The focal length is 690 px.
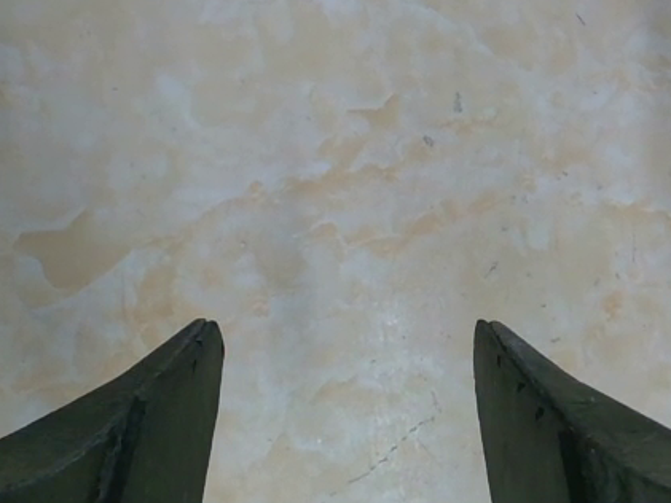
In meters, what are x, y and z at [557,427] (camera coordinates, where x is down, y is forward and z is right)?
(0.022, 0.087, 0.028)

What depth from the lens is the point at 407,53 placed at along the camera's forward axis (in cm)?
32.9

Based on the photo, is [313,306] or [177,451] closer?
[177,451]

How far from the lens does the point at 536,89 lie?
35.0cm

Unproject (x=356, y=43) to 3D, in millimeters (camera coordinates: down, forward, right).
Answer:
(-97, 322, 10)

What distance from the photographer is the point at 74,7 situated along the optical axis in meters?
0.284

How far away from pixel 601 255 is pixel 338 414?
0.161 m

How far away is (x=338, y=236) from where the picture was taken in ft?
1.024

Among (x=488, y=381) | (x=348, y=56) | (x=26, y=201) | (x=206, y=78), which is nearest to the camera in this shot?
(x=488, y=381)

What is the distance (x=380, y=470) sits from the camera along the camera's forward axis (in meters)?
0.309

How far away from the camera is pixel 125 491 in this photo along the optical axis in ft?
0.275

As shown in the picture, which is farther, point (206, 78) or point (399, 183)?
point (399, 183)

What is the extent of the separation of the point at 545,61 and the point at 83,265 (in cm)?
24.6

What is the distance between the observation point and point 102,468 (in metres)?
0.077

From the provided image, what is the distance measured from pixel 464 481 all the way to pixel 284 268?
131 mm

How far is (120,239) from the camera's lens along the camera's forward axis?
28.3 cm

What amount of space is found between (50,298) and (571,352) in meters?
0.244

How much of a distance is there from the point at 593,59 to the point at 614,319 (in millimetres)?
138

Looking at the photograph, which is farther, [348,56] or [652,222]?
[652,222]

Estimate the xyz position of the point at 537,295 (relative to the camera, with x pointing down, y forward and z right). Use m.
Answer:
(0.022, 0.341, 0.101)

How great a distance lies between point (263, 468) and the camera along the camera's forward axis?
0.294 meters

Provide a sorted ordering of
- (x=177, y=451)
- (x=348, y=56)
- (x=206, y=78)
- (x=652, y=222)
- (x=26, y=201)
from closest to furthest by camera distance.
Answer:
(x=177, y=451) → (x=26, y=201) → (x=206, y=78) → (x=348, y=56) → (x=652, y=222)

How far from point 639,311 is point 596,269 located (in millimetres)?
34
